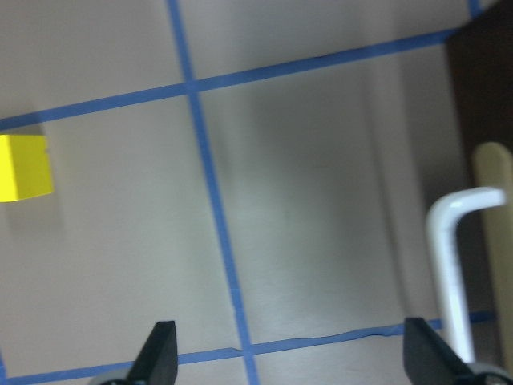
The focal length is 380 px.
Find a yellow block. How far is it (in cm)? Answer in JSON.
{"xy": [26, 176], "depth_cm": 31.0}
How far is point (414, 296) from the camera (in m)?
0.350
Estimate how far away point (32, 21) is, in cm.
32.1
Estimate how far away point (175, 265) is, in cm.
35.4
